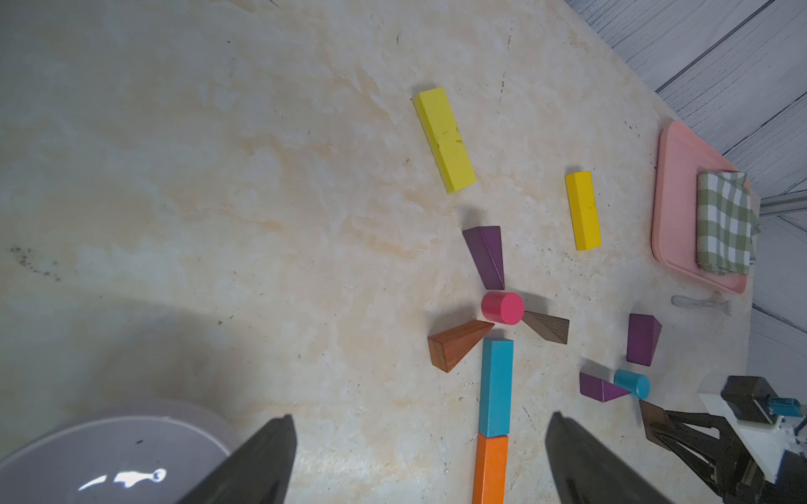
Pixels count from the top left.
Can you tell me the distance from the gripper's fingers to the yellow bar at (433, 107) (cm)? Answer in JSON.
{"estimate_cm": 25.5}
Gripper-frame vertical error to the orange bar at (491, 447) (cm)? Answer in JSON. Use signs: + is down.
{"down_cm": 18.8}
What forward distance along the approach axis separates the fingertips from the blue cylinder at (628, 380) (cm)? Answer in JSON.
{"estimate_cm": 20.1}
